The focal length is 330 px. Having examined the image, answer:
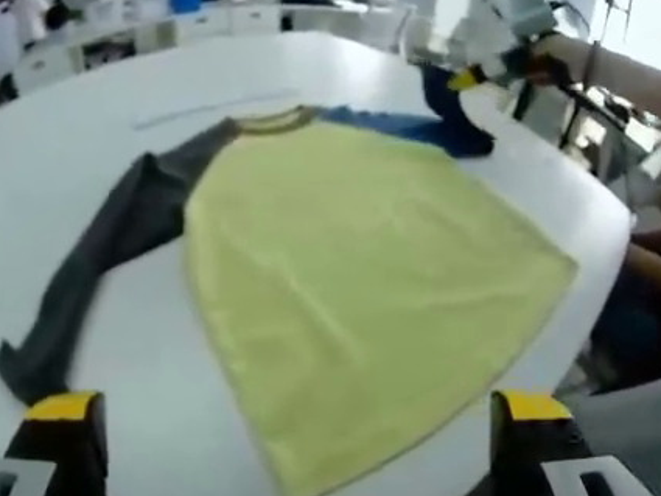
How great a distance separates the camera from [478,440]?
0.179m

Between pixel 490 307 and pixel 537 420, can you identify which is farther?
pixel 490 307

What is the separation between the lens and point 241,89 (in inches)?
21.09

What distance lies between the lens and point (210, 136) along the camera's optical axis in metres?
0.394

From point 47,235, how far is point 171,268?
0.165 meters

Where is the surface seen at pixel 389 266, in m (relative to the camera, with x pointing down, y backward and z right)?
(0.015, -0.275, 0.050)

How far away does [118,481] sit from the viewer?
5.08 inches

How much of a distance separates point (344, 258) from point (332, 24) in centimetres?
294.6

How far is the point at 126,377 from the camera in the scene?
178 millimetres

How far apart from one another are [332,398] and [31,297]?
267 mm

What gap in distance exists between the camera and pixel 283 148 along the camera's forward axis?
1.265ft

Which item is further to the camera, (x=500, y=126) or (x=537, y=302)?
(x=500, y=126)

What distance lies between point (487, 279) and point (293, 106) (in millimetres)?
388

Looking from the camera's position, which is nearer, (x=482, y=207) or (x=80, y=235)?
(x=80, y=235)

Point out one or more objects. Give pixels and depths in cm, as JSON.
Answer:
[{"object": "raglan shirt", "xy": [361, 265], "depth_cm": 27.3}]

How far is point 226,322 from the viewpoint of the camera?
0.221 metres

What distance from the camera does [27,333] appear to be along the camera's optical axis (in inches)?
6.92

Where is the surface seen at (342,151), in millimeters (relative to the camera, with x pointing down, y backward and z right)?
(-118, -396, 17)
